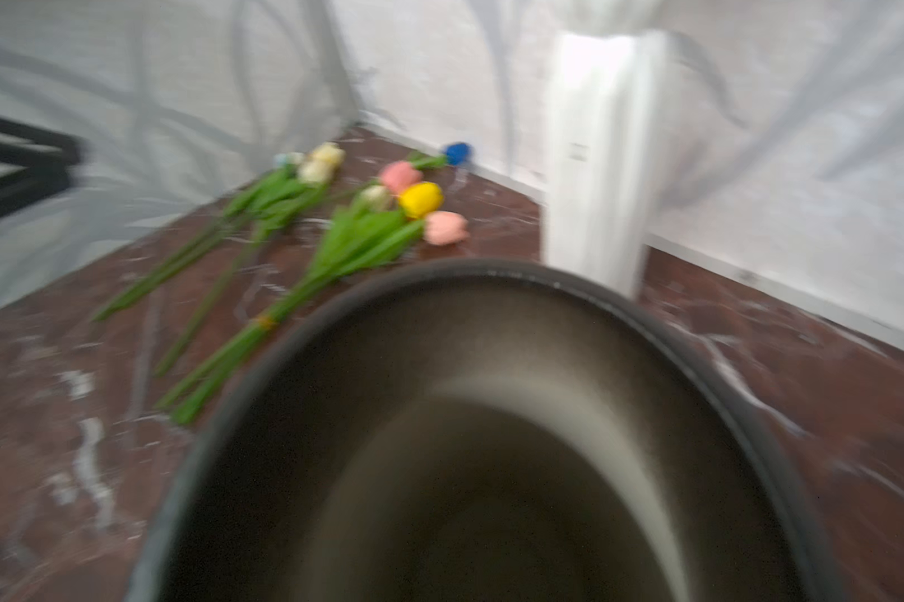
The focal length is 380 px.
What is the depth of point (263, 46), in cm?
62.3
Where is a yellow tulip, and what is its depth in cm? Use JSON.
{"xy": [420, 199], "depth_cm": 42.8}
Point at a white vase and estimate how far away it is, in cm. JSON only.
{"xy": [611, 54], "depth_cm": 20.3}
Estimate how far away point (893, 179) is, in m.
0.283
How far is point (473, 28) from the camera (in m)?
0.469
